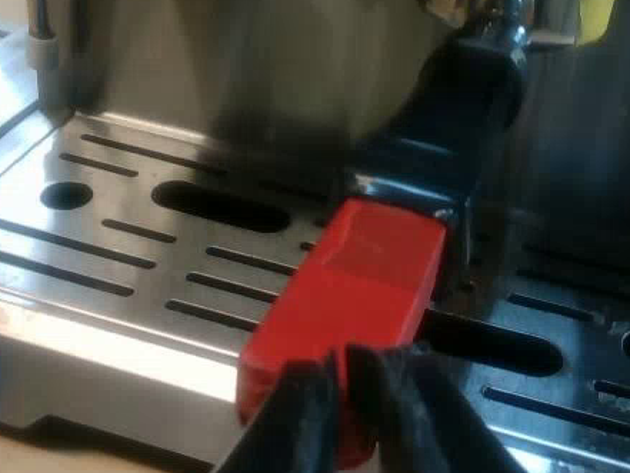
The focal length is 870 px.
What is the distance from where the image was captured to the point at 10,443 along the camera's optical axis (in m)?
0.327

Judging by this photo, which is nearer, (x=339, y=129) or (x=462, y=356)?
(x=462, y=356)

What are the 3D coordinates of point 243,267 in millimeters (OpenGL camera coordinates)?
(-27, -12, -327)

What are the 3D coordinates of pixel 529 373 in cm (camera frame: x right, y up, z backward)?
(7.3, -4.7, -29.6)

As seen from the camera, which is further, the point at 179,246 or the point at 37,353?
the point at 179,246

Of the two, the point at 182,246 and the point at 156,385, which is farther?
the point at 182,246

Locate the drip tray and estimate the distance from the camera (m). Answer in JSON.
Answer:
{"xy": [116, 240], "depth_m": 0.336}

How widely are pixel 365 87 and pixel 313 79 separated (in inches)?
0.87

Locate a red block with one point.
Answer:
(350, 283)

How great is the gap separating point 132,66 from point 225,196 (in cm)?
7.2

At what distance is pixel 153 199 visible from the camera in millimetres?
359

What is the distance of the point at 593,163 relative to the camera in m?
0.339

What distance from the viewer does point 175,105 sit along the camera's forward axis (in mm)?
384

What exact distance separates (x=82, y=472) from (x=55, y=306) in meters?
0.062

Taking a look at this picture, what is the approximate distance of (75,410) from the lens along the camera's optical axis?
0.286m

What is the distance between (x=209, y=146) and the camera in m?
0.383

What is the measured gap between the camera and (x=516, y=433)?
26.4 centimetres

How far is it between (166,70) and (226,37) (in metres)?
0.034

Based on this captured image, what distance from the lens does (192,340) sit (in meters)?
0.294
